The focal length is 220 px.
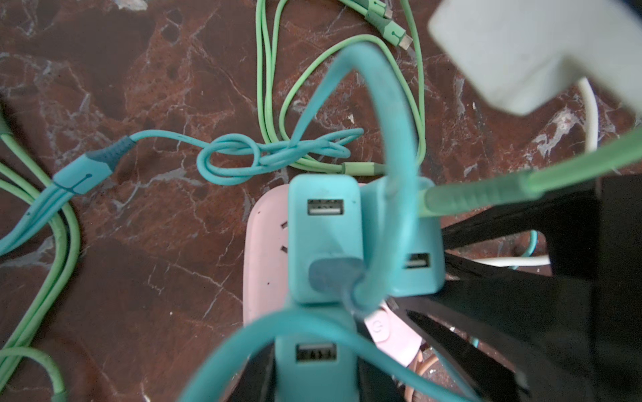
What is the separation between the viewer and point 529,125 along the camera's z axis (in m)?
0.186

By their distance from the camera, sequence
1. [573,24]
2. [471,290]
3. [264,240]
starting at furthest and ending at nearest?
[264,240]
[471,290]
[573,24]

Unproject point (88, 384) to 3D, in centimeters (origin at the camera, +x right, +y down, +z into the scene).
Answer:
(-13.1, 9.8, 12.7)

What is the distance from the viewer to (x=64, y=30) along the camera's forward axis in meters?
0.142

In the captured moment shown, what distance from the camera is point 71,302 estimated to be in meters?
0.129

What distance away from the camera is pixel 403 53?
175 millimetres

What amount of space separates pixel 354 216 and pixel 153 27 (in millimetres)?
182

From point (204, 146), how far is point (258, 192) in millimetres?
42

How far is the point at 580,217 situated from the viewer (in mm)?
79

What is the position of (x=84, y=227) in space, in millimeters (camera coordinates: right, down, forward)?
(-140, 16, 134)

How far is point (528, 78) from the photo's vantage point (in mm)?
44

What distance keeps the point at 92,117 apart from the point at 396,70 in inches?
8.14

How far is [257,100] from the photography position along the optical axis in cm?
15.3

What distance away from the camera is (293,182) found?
0.077 meters

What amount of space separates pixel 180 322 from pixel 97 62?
0.530 ft

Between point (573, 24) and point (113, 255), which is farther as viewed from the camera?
point (113, 255)

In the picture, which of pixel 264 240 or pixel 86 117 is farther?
pixel 86 117

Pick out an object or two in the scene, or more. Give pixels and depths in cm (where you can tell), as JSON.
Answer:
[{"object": "teal plug", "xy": [314, 358], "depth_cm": 6.9}, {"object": "flat teal cable", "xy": [395, 104]}, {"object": "green lead", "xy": [487, 194], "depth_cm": 5.5}]
